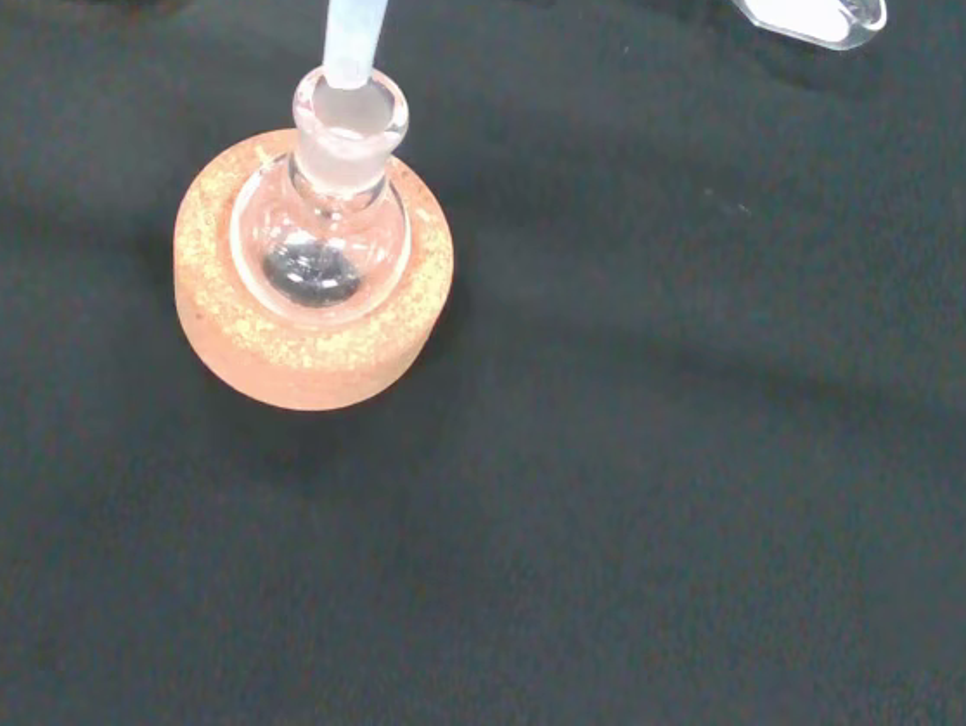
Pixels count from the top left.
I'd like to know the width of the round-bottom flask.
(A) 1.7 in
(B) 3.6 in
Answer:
(A)
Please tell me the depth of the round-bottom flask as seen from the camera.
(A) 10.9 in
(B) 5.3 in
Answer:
(A)
